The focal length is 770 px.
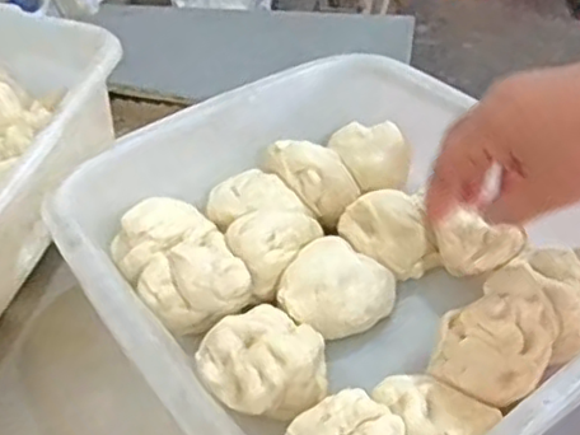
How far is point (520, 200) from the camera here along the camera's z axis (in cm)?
36.8

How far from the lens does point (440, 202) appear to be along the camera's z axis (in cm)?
39.9

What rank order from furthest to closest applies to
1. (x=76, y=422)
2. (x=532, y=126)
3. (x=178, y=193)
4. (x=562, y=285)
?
(x=178, y=193) → (x=76, y=422) → (x=562, y=285) → (x=532, y=126)

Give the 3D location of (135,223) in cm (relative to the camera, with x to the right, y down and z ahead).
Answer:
(-9.4, 0.4, 51.9)

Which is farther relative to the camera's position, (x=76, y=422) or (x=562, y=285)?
(x=76, y=422)

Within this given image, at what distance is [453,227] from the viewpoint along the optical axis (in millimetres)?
471

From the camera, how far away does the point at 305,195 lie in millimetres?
541

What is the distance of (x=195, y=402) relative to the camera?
0.360 m

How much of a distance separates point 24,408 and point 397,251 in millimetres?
241

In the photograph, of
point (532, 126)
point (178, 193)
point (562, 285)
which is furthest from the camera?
point (178, 193)

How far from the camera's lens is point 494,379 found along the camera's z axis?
389mm

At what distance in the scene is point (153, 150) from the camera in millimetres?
547

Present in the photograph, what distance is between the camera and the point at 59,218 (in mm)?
485

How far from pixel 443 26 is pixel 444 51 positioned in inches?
4.21

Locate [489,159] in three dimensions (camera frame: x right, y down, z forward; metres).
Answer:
(0.098, -0.029, 0.370)

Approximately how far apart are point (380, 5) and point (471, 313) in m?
2.137

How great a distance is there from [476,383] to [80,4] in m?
0.900

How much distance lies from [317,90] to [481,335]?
25.4 cm

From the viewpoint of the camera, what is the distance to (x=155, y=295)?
1.610 feet

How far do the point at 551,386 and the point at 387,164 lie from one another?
0.259 metres

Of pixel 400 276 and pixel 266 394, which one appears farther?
pixel 400 276

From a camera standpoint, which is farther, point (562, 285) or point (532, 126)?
point (562, 285)

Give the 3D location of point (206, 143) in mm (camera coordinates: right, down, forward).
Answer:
(-54, -51, 565)
